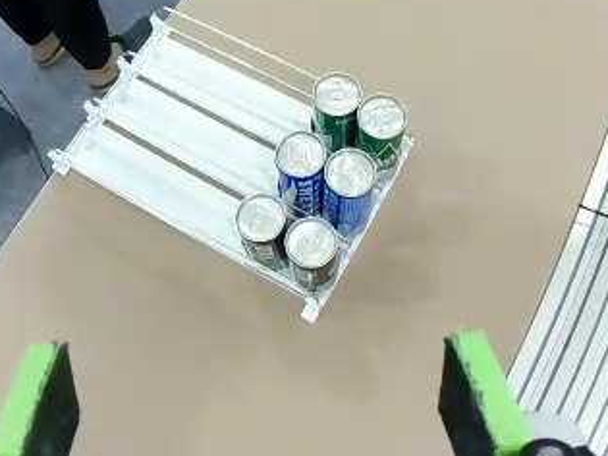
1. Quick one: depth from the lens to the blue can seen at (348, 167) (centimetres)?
68.0 centimetres
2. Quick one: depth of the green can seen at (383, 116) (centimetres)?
70.4 centimetres
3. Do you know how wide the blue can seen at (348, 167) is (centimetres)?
4.7 centimetres
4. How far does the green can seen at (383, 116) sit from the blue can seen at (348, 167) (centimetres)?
6.8 centimetres
